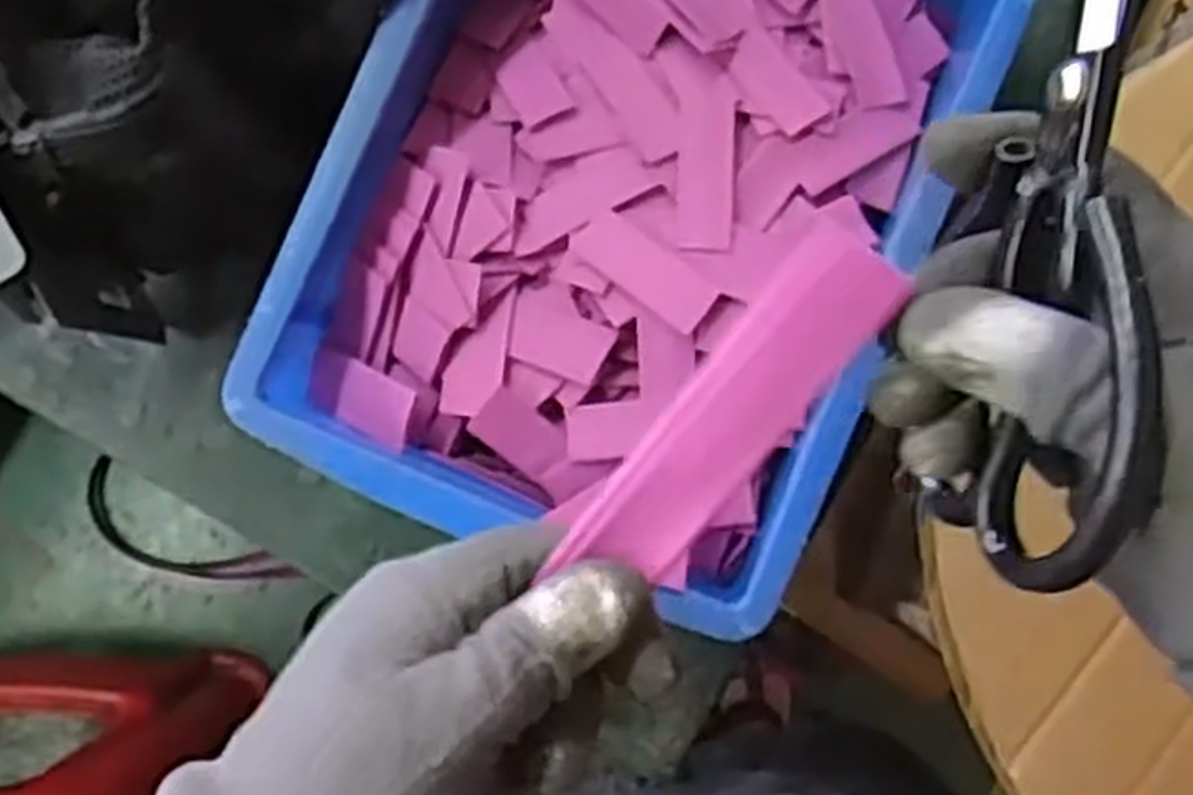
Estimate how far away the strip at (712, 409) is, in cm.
30.5
